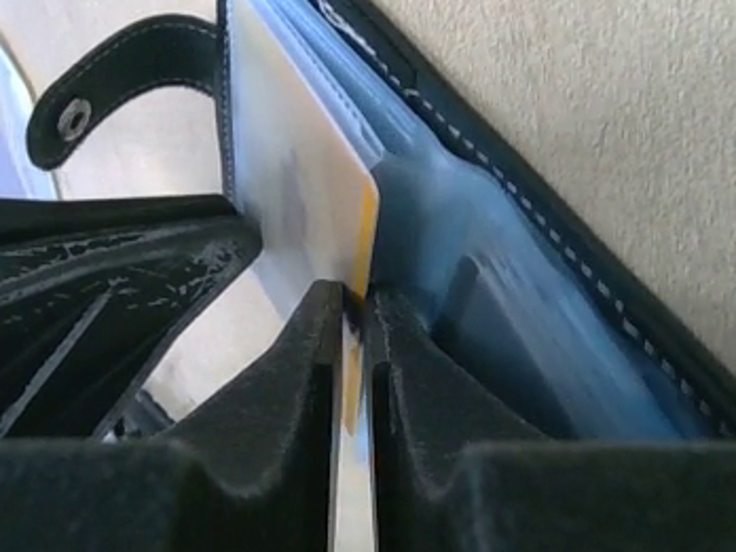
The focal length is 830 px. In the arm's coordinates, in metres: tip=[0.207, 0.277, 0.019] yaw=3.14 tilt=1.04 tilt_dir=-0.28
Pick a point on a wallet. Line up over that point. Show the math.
Wallet: at (553, 206)
Where the gripper would land: (399, 278)
Offset right in the image: about 0.035 m
Offset up in the image: about 0.039 m
Image right, in the arm's axes = (cos(yaw), sin(yaw)) = (cos(3.14), sin(3.14)) = (-1.000, 0.002)
Image up, in the arm's axes = (-sin(yaw), cos(yaw)) = (-0.002, -1.000)
Move = offset right * image right + offset up * image up = 0.035 * (-1.000, 0.002) + 0.039 * (-0.002, -1.000) = (-0.035, -0.039) m
Target = tip + move = (0.207, 0.277) + (-0.035, -0.039) = (0.172, 0.238) m
Length of the move = sqrt((-0.035)^2 + (-0.039)^2) = 0.052 m
Lined up already (within 0.02 m)? 0.052 >= 0.02, so no
